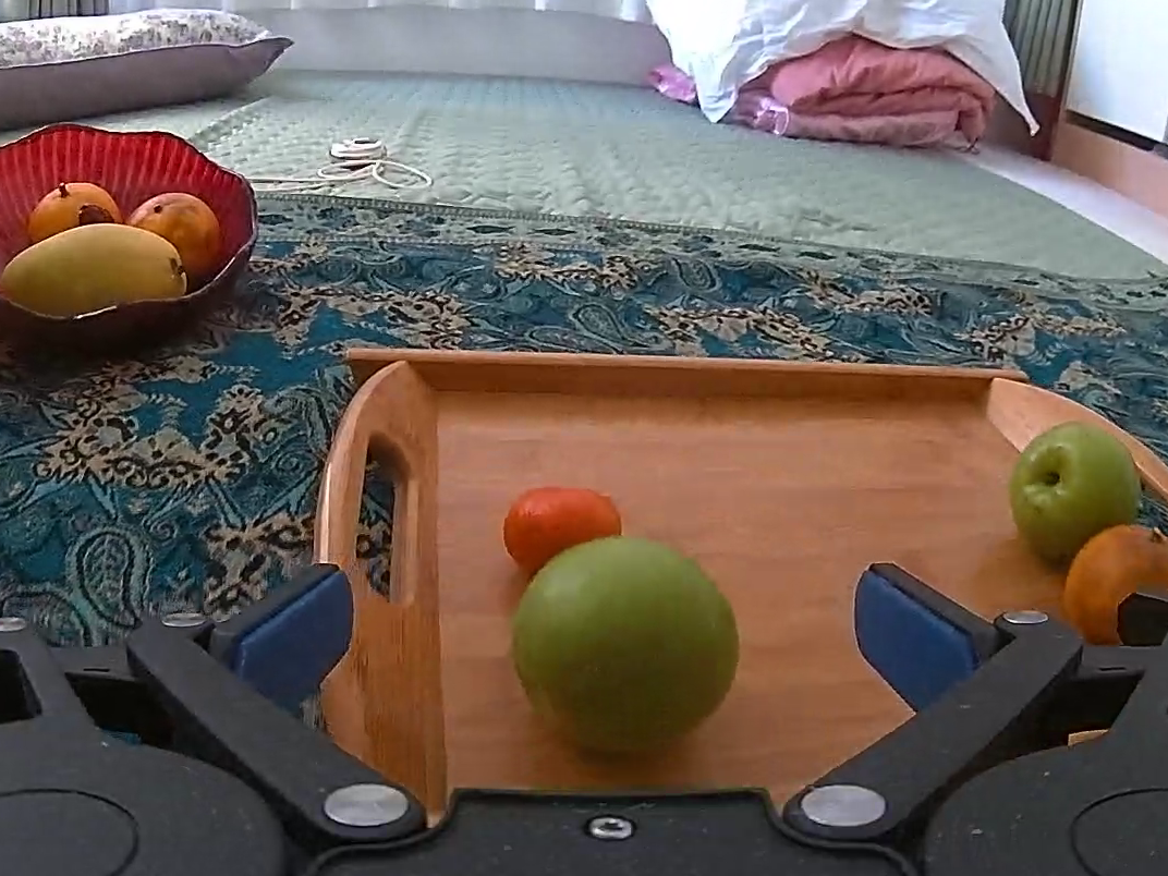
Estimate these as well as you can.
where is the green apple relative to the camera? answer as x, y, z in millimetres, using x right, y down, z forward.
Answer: (4, 64, 186)
